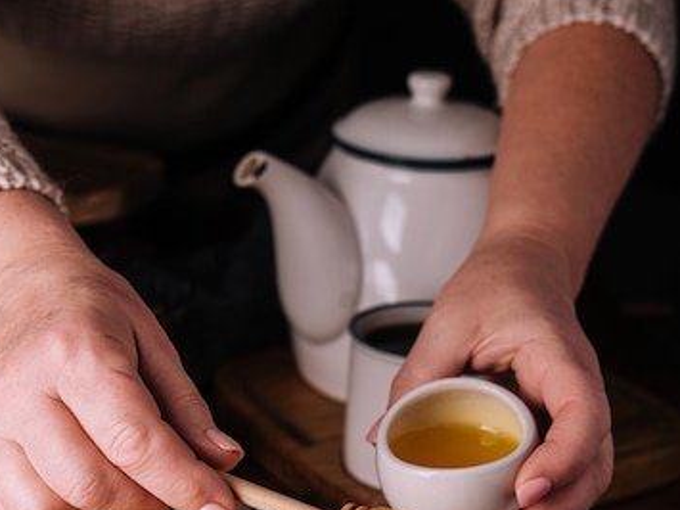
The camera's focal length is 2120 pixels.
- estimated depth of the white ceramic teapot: 1.24 meters
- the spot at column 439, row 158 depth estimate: 1.21 meters
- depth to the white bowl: 0.95 meters
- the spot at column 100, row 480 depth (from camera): 0.90 meters
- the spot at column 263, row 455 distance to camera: 1.26 meters
